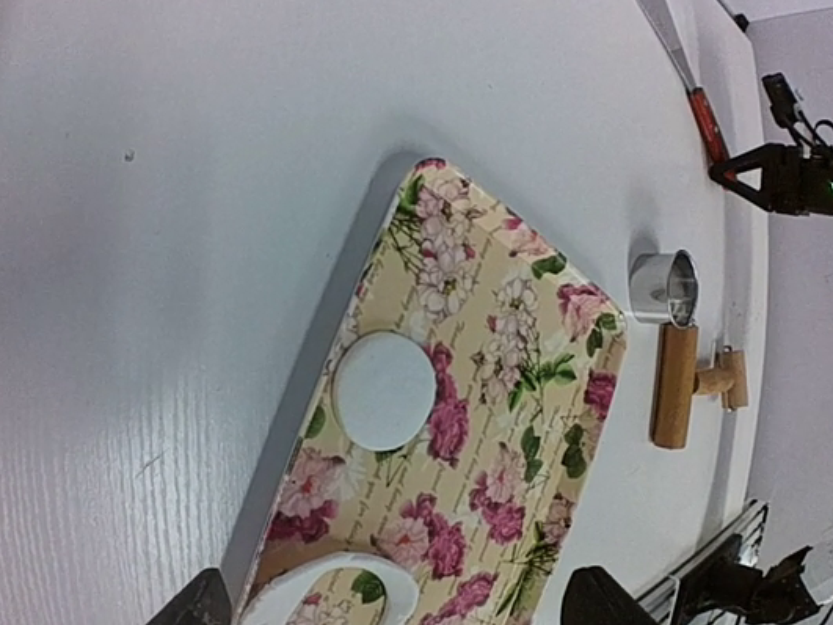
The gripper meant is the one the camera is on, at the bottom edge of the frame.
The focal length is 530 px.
How far to the side of the end effector does the wooden rolling pin lie? A rough figure will do.
=> right 9 inches
Robot, how far forward along the gripper's pointing direction is the flowered tray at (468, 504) from your fingertips? A rough figure will do.
=> 6 inches
Is the flowered tray located at the right of the gripper, in this picture? Answer yes or no.
=> yes
how far till the fingertips are even with the wooden rolling pin
A rough figure will do.
=> 11 inches
